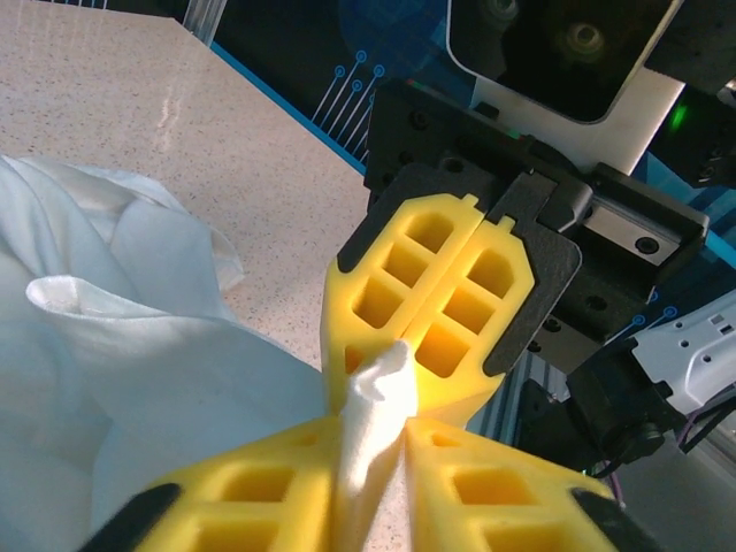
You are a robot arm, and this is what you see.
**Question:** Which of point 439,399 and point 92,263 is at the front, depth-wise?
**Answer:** point 439,399

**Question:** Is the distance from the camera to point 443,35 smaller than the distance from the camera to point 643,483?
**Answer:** no

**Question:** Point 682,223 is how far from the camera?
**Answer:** 119 mm

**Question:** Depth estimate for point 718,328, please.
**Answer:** 353 mm

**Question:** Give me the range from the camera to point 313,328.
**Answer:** 417 mm

